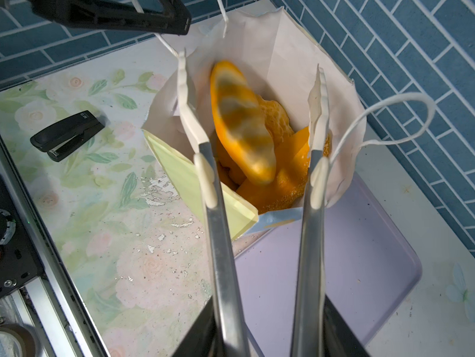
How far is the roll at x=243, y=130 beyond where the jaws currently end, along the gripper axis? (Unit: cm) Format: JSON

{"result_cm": 13.9}

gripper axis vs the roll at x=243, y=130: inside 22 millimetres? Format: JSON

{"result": false}

